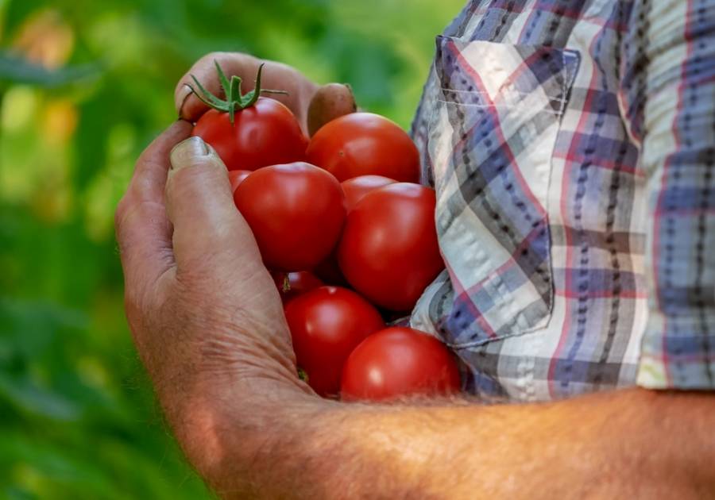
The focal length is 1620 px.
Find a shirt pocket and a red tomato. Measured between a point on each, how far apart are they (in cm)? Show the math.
Shirt pocket: at (494, 184), depth ≈ 73.8 cm
Red tomato: at (392, 246), depth ≈ 79.0 cm
Gap in the image plane ≈ 5.4 cm
Depth gap = 79.0 - 73.8 = 5.2 cm
Distance = √(gap in the image plane² + depth gap²) = √(5.4² + 5.2²) = 7.5 cm
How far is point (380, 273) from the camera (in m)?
0.794
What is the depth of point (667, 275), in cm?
65.3
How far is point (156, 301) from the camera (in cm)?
81.9
